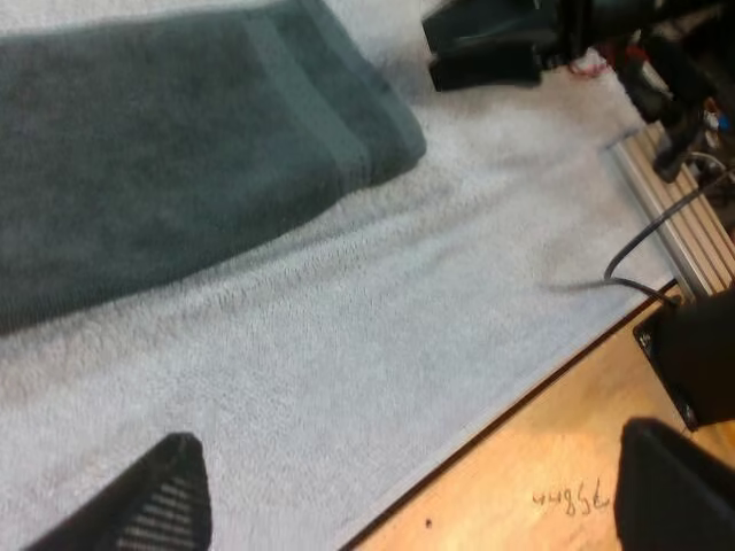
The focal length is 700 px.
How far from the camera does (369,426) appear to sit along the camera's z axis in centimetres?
40.1

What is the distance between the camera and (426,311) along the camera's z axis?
17.78 inches

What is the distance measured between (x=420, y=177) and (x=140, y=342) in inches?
8.94

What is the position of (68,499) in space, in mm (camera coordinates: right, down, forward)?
(-138, 93, 310)

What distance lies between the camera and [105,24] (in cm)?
39.9

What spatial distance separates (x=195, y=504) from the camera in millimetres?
92

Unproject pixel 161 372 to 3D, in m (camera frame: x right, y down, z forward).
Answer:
(-0.110, 0.042, 0.350)

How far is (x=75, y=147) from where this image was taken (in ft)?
1.198

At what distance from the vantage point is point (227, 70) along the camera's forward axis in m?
0.431

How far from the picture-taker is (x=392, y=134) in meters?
0.481

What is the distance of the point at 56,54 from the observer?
378 mm

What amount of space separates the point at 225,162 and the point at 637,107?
441 mm

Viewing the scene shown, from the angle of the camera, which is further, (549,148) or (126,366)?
(549,148)

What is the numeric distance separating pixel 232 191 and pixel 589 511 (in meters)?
0.310

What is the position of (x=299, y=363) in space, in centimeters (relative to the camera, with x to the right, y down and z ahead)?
(-4.7, 4.2, 39.2)

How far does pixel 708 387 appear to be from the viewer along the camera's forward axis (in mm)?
544

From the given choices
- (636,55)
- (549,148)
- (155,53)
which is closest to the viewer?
(155,53)

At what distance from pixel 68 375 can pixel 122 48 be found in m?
0.191

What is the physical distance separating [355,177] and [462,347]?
0.130 m

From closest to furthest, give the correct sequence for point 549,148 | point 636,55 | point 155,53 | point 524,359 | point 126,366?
point 126,366
point 155,53
point 524,359
point 549,148
point 636,55

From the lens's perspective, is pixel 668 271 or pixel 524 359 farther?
pixel 668 271

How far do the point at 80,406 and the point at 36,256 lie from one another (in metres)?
0.076

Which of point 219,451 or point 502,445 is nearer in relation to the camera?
point 219,451
